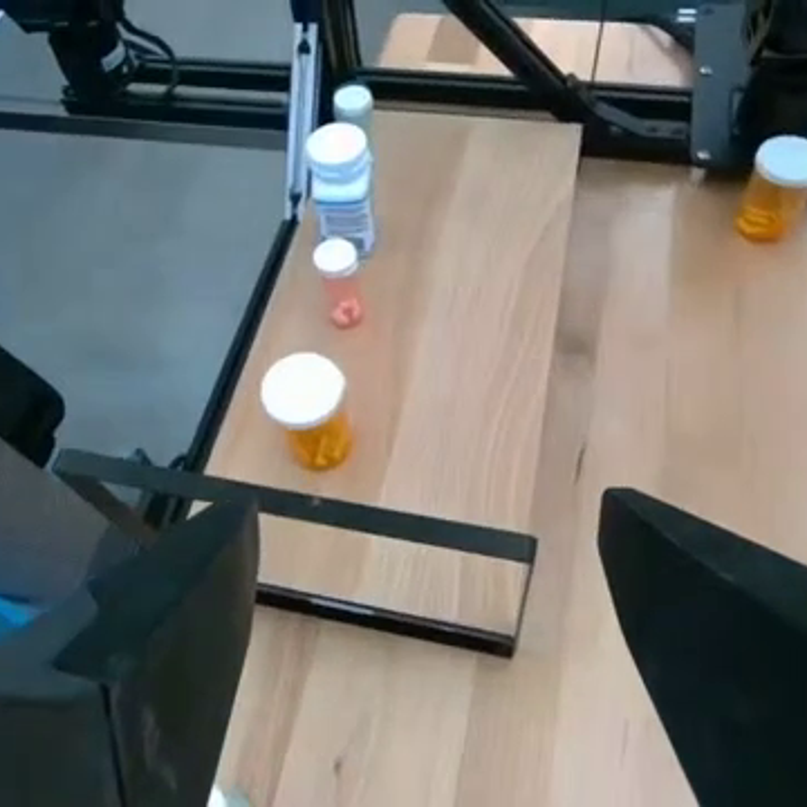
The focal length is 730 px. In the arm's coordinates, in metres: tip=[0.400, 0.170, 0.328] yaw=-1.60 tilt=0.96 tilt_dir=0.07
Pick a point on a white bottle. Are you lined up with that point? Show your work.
White bottle: pixel (337, 146)
Where the gripper would land if lowered straight down: (478, 773)
Error right in the image ≈ -0.062 m
Error up in the image ≈ 0.340 m
Image right, in the arm's axes = (cos(yaw), sin(yaw)) = (cos(-1.60), sin(-1.60)) = (-0.029, -1.000)
Image up, in the arm's axes = (-sin(yaw), cos(yaw)) = (1.000, -0.029)
Move = error right · image right + error up · image up = -0.062 · (-0.029, -1.000) + 0.340 · (1.000, -0.029) = (0.342, 0.052) m
Target = tip + move = (0.400, 0.170) + (0.342, 0.052) = (0.742, 0.222) m
Length of the move = √(0.342² + 0.052²) = 0.346 m
Lined up (within 0.02 m)? 0.346 ≥ 0.02, so no
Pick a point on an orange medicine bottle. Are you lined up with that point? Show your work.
Orange medicine bottle: pixel (301, 388)
Where the gripper would land if lowered straight down: (478, 773)
Error right in the image ≈ -0.081 m
Error up in the image ≈ 0.175 m
Image right, in the arm's axes = (cos(yaw), sin(yaw)) = (cos(-1.60), sin(-1.60)) = (-0.029, -1.000)
Image up, in the arm's axes = (-sin(yaw), cos(yaw)) = (1.000, -0.029)
Move = error right · image right + error up · image up = -0.081 · (-0.029, -1.000) + 0.175 · (1.000, -0.029) = (0.177, 0.076) m
Target = tip + move = (0.400, 0.170) + (0.177, 0.076) = (0.577, 0.246) m
Length of the move = √(0.177² + 0.076²) = 0.193 m
Lined up (within 0.02 m)? 0.193 ≥ 0.02, so no
